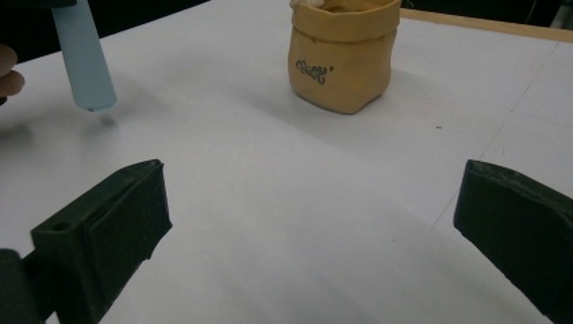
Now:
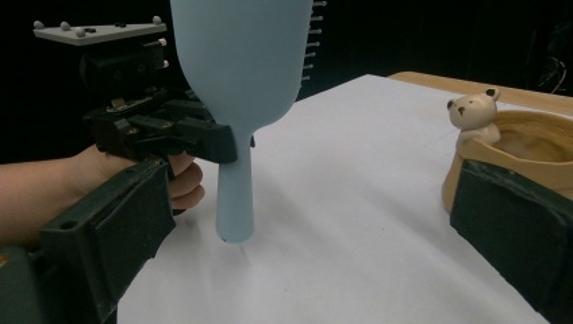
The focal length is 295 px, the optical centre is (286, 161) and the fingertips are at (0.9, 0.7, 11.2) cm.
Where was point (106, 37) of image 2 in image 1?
out of view
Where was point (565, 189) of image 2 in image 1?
[366, 41]
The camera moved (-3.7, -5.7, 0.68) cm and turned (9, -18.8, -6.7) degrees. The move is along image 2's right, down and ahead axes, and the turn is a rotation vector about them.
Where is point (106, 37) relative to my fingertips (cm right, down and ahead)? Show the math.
Match in image 1: out of view, so can't triangulate
Depth by eye ≈ 19.2 cm
Right of the camera ≈ -11.9 cm
Down from the camera ≈ -8.2 cm
From the fingertips = (right, down, depth) - fingertips = (-11.9, -8.2, 19.2) - (0.9, 0.7, 11.2) = (-12.8, -8.9, 8.0) cm
Would closing now pinch that exact spot? no
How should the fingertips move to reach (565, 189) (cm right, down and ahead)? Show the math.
Match in image 1: (366, 41)
Lens distortion: small
With the camera's turn undone = (366, 41) rotated by (-9, 18.8, 6.7) degrees = (490, 95)
Shift in y = 95 - 189 = -94 px
Pixels from centre = 95 - 161 = -66 px
Depth = (focal length · move down - pixels from centre · move ahead) / shift = (295 · (-5.7) - (-66) · 0.68) / (-94) = (-1681.5 - (-44.88)) / (-94) = -1636.62 / (-94) = 17.4 cm
Right of the camera ≈ 16.7 cm
Down from the camera ≈ 1.7 cm
From the fingertips = (right, down, depth) - fingertips = (16.7, 1.7, 17.4) - (0.9, 0.7, 11.2) = (15.8, 1.0, 6.2) cm
Would closing now pinch that exact spot? no
